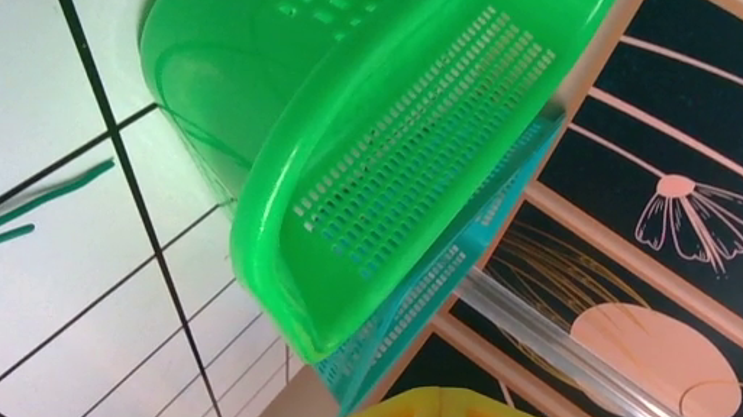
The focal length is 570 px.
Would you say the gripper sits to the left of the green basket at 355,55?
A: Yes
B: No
B

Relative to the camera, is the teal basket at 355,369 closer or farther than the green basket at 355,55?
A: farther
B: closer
A

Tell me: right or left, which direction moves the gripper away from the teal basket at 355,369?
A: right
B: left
A

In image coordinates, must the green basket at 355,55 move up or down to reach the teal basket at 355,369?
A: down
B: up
A

